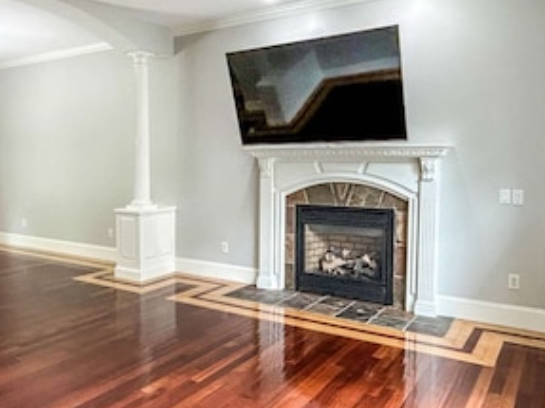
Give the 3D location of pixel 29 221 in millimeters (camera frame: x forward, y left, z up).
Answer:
(7511, 3649, -256)

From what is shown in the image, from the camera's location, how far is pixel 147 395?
2.94m

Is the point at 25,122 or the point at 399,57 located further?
the point at 25,122

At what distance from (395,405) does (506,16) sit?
10.0ft

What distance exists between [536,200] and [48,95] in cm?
611

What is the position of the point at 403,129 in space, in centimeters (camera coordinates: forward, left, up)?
(472, -108, 64)

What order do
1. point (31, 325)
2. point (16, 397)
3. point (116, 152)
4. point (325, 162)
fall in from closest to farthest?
point (16, 397), point (31, 325), point (325, 162), point (116, 152)

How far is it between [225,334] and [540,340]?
2.27 metres

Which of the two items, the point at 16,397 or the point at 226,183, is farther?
the point at 226,183

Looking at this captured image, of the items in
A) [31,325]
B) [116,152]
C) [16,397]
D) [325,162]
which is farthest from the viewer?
[116,152]

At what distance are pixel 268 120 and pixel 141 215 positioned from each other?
171 cm

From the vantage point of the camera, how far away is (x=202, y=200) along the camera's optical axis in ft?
19.2

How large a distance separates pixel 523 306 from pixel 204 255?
309 centimetres

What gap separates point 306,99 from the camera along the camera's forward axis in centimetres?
496

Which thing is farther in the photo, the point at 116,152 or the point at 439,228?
the point at 116,152

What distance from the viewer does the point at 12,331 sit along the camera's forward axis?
3.89 m

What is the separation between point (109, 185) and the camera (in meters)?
6.79

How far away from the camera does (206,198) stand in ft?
19.1

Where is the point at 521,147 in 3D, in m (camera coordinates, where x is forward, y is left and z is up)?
(4.32, -1.85, 0.44)

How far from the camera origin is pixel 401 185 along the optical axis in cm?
475

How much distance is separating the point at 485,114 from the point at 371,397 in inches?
98.7

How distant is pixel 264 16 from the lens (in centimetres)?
525

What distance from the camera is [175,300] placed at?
16.2ft
